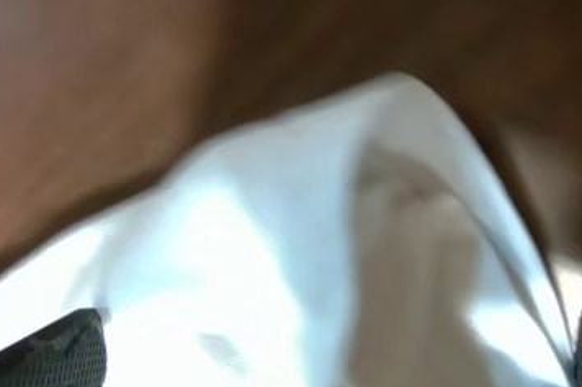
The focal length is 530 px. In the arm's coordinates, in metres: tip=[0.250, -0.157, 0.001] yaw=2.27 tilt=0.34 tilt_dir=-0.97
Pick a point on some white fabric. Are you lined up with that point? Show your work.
White fabric: at (317, 283)
Where the gripper would land: (362, 315)
Offset right in the picture ≈ -0.010 m
Offset up in the picture ≈ 0.006 m
Picture right, in the arm's axes = (cos(yaw), sin(yaw)) = (cos(2.27), sin(2.27)) = (-0.644, 0.765)
Picture up, in the arm's axes = (-sin(yaw), cos(yaw)) = (-0.765, -0.644)
Move = offset right × picture right + offset up × picture up = -0.010 × (-0.644, 0.765) + 0.006 × (-0.765, -0.644) = (0.002, -0.012) m
Goal = tip + move = (0.250, -0.157) + (0.002, -0.012) = (0.252, -0.169) m
Distance to move = √(0.002² + (-0.012)²) = 0.012 m
Lined up (within 0.02 m)? 0.012 < 0.02, so yes
